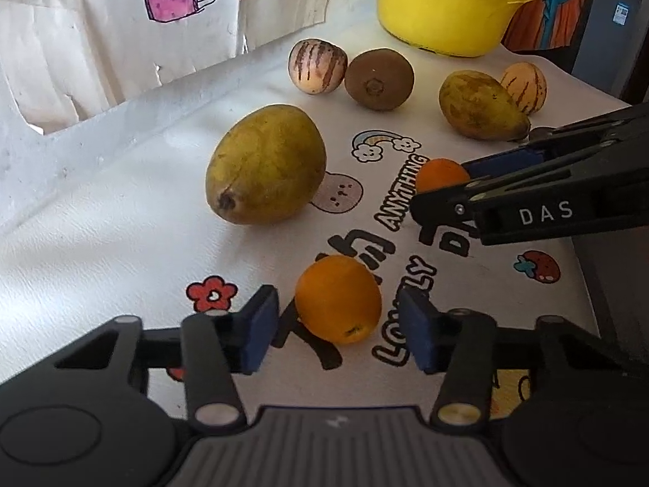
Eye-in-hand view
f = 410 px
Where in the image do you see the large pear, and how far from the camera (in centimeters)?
[265, 173], 18 cm

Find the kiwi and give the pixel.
[379, 80]

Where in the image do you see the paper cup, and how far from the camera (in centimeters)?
can't see any paper cup

